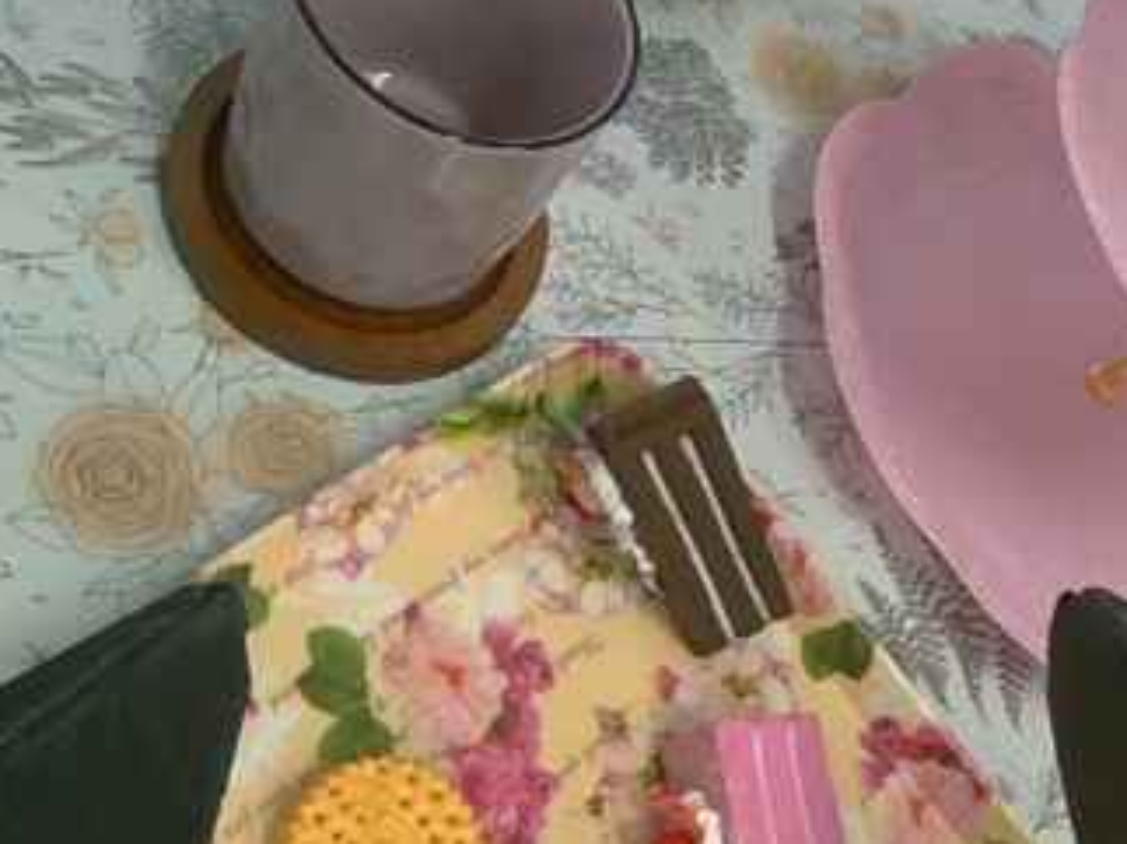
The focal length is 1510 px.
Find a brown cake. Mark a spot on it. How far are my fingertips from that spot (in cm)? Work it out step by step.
Where the fingertips would meet: at (650, 620), depth ~ 14.9 cm
Brown cake: at (698, 516), depth ~ 39.6 cm
Ahead = object depth - fingertip depth = 39.6 - 14.9 = 24.7 cm
Right of the fingertips ~ 0.9 cm
Down from the fingertips ~ 0.4 cm
Straight-line distance = sqrt(ahead**2 + right**2 + down**2) = sqrt(24.7**2 + 0.9**2 + 0.4**2) = 24.7 cm
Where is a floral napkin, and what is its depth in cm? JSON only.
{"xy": [432, 653], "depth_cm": 37.9}
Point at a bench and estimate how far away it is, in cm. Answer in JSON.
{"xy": [57, 323], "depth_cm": 37.7}
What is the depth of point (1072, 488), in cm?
51.5
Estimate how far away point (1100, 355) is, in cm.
55.1
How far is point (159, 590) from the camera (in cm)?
35.9
